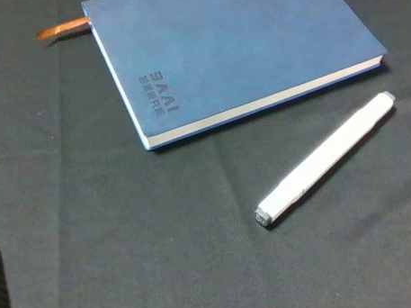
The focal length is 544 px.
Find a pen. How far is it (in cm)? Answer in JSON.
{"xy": [324, 158], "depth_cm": 39.4}
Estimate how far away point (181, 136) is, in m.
0.398
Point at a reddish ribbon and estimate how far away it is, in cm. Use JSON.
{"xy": [62, 30], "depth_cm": 45.2}
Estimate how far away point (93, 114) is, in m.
0.417
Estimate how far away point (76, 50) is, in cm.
45.4
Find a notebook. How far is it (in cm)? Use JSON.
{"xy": [232, 42], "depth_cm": 43.7}
